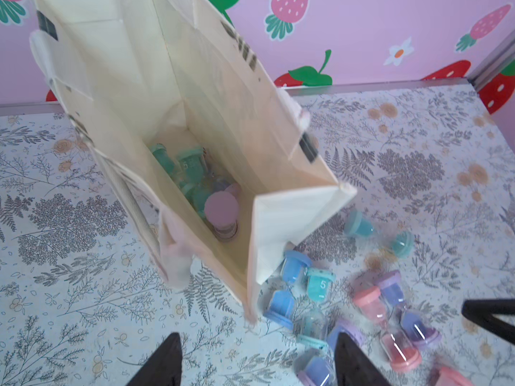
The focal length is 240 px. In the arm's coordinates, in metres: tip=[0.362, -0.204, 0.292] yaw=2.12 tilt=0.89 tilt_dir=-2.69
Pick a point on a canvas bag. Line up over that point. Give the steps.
Canvas bag: at (133, 105)
Spot straight below the gripper: (239, 325)
Offset right in the image ≈ -0.144 m
Offset up in the image ≈ 0.237 m
Image right, in the arm's axes = (cos(yaw), sin(yaw)) = (cos(2.12), sin(2.12)) = (-0.522, 0.853)
Image up, in the arm's axes = (-sin(yaw), cos(yaw)) = (-0.853, -0.522)
Move = offset right · image right + offset up · image up = -0.144 · (-0.522, 0.853) + 0.237 · (-0.853, -0.522) = (-0.127, -0.247) m
Goal = tip + move = (0.362, -0.204) + (-0.127, -0.247) = (0.235, -0.451) m
Length of the move = √((-0.127)² + (-0.247)²) = 0.278 m
Lined up before the move (within 0.02 m)? 0.278 ≥ 0.02, so no
